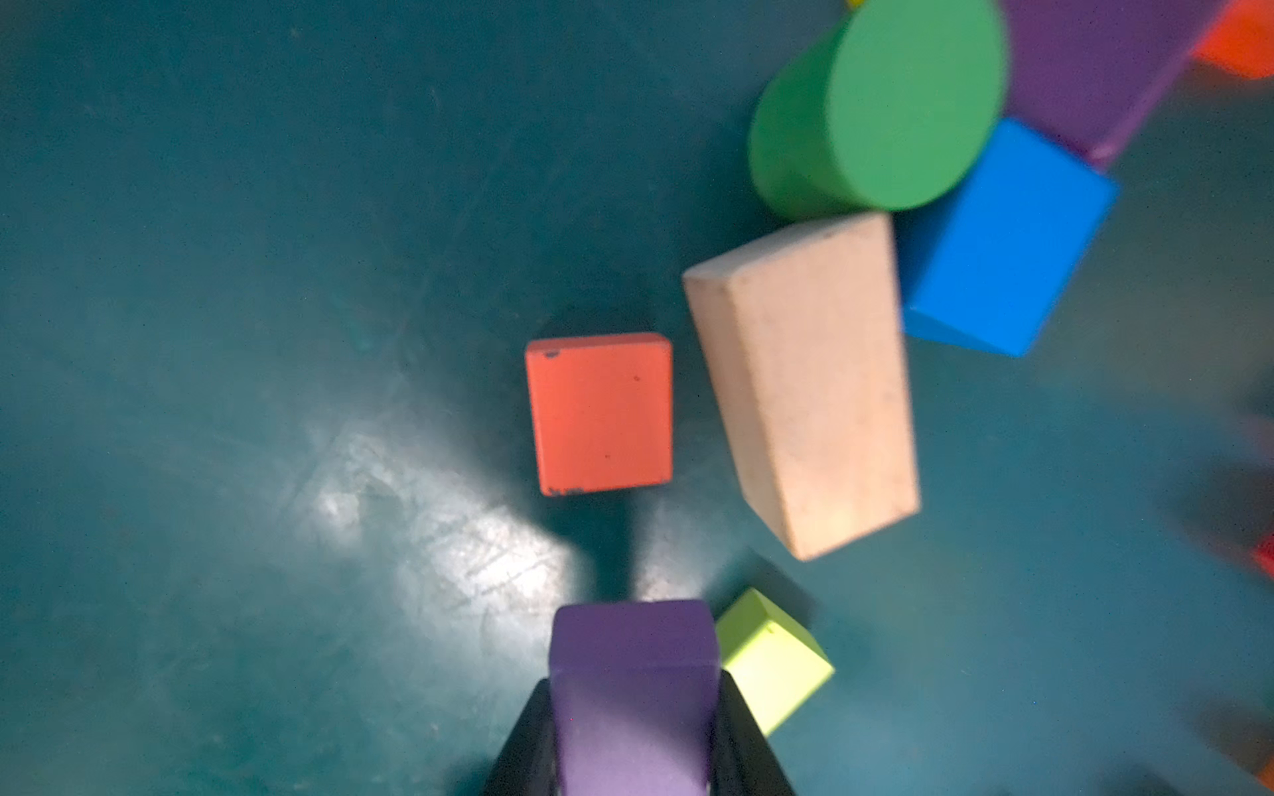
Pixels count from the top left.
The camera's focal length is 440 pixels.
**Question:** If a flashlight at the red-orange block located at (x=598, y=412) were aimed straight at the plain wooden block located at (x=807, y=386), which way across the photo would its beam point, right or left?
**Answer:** right

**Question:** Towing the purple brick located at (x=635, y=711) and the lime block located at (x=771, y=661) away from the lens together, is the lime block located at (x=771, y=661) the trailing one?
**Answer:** no

